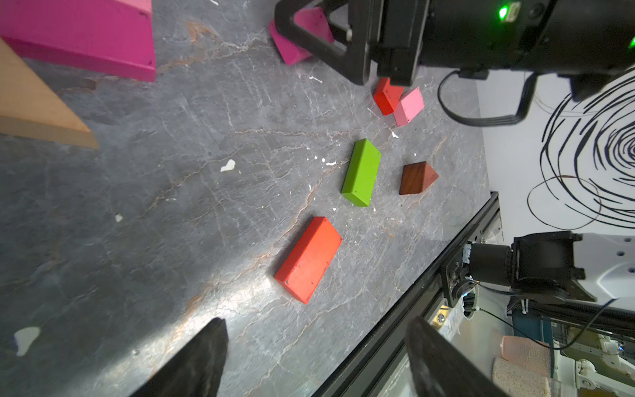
At its longest, the green block near (358, 186) measures roughly 6.4 centimeters.
